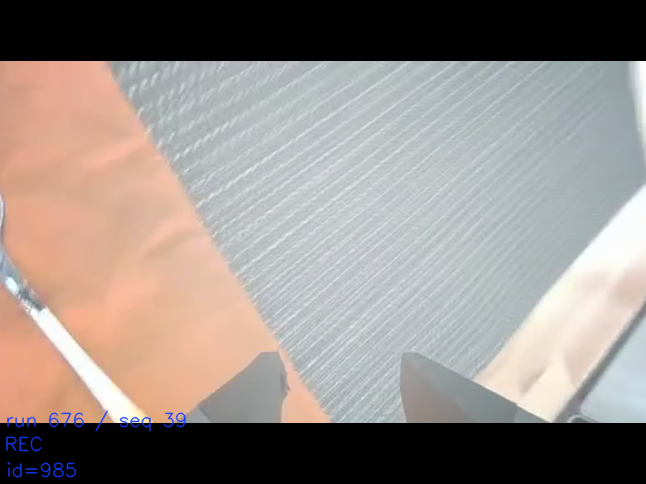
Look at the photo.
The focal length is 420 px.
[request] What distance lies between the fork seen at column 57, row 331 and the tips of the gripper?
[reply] ~12.1 cm
